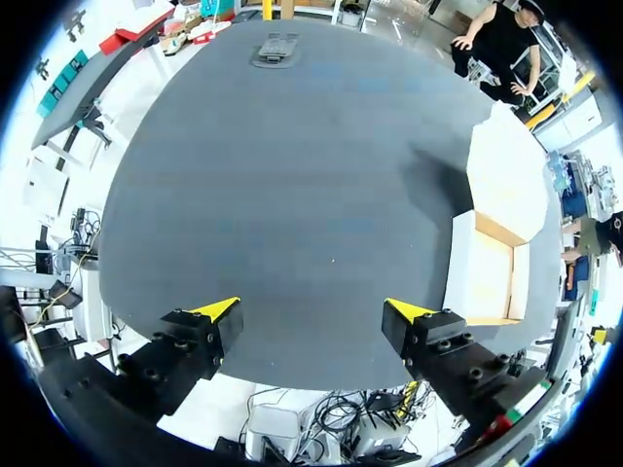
### Between point (336, 121) and point (214, 248), which is nearer the lens?
1: point (336, 121)
2: point (214, 248)
2

### Between point (273, 112) and point (339, 350), which is nearer the lens?
1: point (339, 350)
2: point (273, 112)
1

### Estimate depth: point (397, 148).
1: 21in
2: 10in
2

### Camera distance of point (356, 125)?
1: 7in
2: 10in
2

### Camera-to-point (475, 305) range?
1: 20in
2: 13in
3: 30in
4: 9in
4

### how far is point (273, 112) from point (214, 248) in real life
1: 8in
2: 39in
3: 13in
4: 23in
1

